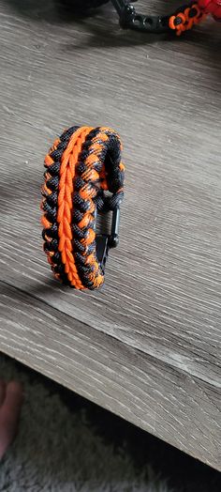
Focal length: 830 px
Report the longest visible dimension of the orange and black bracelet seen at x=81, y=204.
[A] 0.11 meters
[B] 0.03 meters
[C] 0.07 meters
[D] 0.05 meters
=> C
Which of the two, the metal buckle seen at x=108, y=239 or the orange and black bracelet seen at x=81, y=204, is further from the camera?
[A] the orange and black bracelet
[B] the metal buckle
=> B
